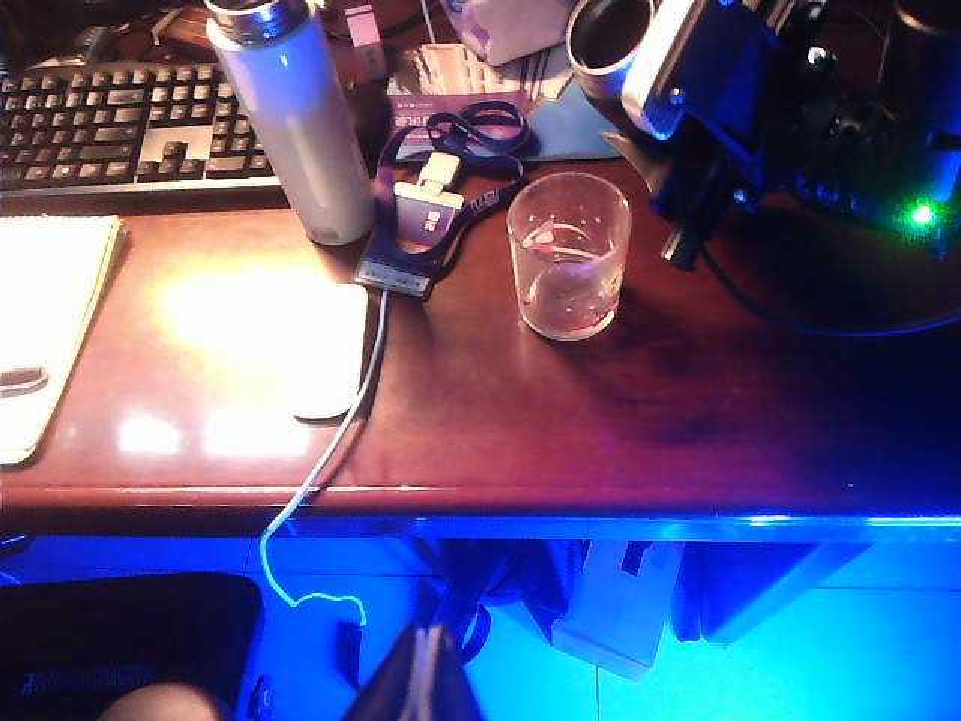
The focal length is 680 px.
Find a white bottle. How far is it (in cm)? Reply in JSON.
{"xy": [272, 48], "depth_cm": 41.1}
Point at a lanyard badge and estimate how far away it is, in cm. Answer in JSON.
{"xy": [422, 217], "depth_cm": 55.4}
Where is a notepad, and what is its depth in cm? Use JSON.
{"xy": [54, 259], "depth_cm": 55.6}
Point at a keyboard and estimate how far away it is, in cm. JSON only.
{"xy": [105, 135], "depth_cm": 60.1}
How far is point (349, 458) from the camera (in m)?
0.461
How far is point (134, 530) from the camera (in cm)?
47.8
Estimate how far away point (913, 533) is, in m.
0.431
